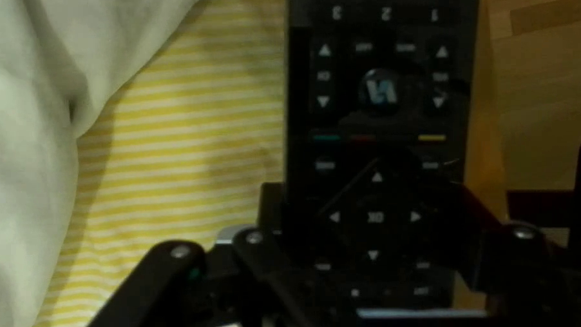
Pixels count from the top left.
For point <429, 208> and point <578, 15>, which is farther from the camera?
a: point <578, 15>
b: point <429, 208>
a: point <578, 15>
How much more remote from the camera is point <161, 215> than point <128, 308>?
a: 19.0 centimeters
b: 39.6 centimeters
a: 19.0 centimeters
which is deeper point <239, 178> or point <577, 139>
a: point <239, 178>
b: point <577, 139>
b: point <577, 139>
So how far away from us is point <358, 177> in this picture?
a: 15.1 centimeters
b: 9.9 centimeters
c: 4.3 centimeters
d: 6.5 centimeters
a: 15.1 centimeters
